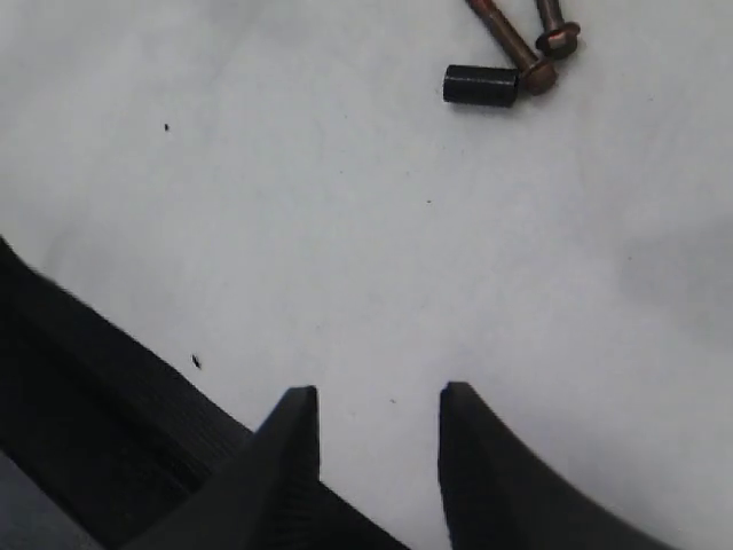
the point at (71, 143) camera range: 0.349 metres
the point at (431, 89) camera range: 0.288 metres
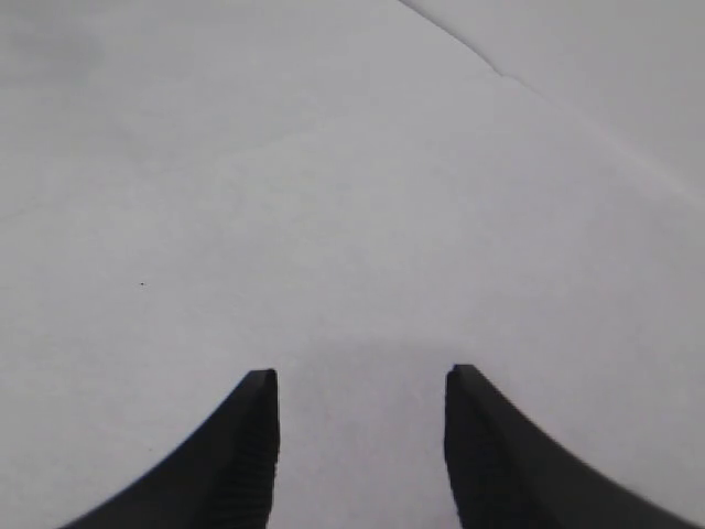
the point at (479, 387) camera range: 0.105 metres
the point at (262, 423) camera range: 0.095 metres
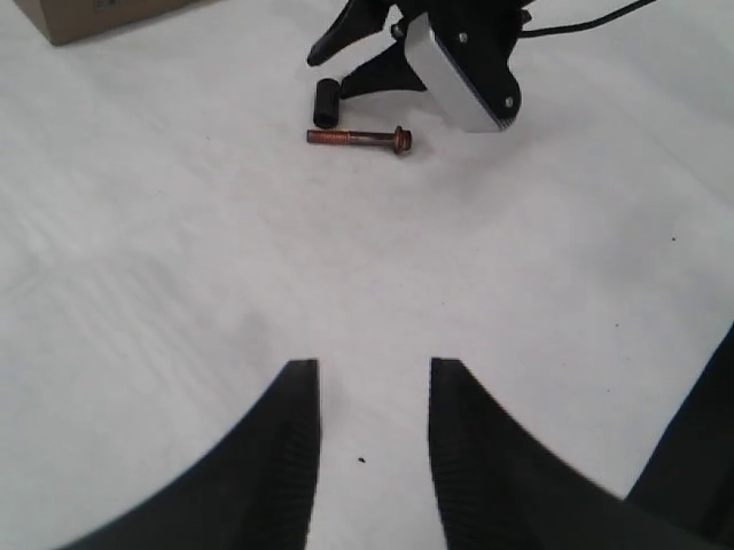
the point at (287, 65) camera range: 0.415 metres
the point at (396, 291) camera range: 0.346 metres
